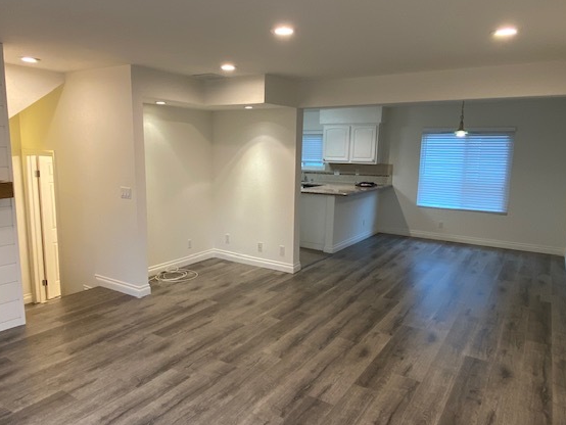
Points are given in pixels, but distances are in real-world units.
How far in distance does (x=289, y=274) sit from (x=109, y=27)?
143 inches

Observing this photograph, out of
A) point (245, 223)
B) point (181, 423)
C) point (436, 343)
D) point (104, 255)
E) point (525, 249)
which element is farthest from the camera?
point (525, 249)

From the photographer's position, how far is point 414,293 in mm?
4788

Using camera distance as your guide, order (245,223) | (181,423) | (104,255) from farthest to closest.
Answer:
1. (245,223)
2. (104,255)
3. (181,423)

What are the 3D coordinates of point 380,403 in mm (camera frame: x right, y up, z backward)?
(643, -1259, -2673)

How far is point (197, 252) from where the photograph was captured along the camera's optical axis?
5858mm

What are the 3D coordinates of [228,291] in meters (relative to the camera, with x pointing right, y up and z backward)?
(-0.64, -0.93, -4.68)

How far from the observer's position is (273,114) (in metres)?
5.30

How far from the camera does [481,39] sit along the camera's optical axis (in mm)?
2967

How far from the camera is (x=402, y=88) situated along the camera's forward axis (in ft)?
14.2

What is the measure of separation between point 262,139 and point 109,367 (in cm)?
343

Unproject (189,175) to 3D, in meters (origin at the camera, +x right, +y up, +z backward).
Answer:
(-1.30, 0.52, -5.55)

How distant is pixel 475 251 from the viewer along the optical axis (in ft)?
22.4

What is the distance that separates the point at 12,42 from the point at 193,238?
3.25 meters

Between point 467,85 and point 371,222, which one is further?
point 371,222

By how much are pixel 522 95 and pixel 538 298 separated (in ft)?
7.79

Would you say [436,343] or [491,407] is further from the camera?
[436,343]

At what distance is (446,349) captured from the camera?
3443mm

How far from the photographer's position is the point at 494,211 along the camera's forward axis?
718 cm

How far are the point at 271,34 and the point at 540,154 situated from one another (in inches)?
226

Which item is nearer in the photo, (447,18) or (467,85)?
(447,18)

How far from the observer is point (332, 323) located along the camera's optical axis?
390 centimetres

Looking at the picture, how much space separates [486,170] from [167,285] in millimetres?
5749
